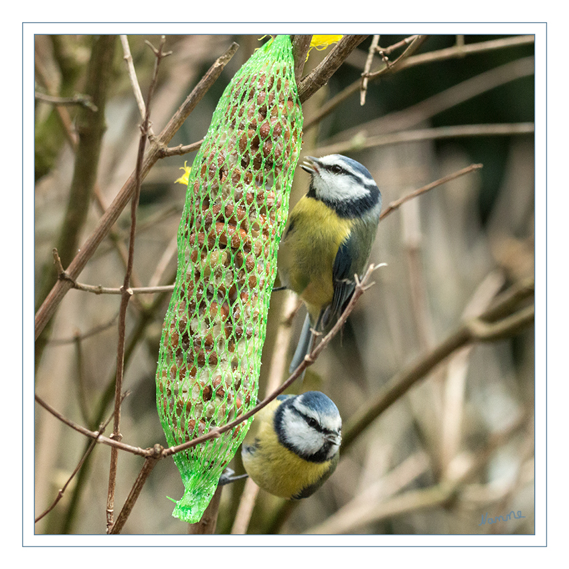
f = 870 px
Seen from the camera, the green mesh net bag lies at a depth of 46.5 cm.
The length of the green mesh net bag is about 26.0 cm.
